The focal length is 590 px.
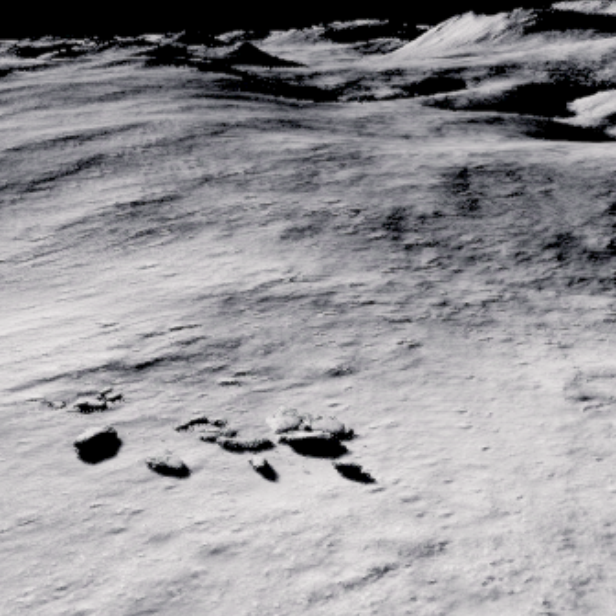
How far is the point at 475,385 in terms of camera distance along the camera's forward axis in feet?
69.8

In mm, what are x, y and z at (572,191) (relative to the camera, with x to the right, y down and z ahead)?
(23158, -10569, 53644)

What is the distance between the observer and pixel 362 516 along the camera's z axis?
12.7 m

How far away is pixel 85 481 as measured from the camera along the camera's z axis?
13.7m

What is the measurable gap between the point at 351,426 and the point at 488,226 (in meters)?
31.9

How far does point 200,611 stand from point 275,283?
2314 cm

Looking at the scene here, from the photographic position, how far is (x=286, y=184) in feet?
185

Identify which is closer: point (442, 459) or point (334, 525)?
point (334, 525)

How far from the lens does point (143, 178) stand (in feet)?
200

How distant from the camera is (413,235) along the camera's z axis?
4298 centimetres

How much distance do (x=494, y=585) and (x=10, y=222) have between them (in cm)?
5178

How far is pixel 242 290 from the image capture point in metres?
30.7

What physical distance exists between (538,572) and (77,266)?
3451 cm

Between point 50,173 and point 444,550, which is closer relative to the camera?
point 444,550

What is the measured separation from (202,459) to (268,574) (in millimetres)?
4823

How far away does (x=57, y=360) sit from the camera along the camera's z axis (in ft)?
73.2

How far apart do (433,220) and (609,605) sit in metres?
37.8

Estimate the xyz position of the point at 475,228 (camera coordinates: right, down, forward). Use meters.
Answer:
(12.35, -6.18, 44.94)

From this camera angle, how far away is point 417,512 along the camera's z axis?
42.7 feet

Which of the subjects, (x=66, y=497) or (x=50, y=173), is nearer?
(x=66, y=497)

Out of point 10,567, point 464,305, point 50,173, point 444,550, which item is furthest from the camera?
point 50,173

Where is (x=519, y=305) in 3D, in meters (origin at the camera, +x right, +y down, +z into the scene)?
(10.81, -0.32, 31.76)

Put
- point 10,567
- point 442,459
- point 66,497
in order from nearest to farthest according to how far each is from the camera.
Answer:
point 10,567 → point 66,497 → point 442,459
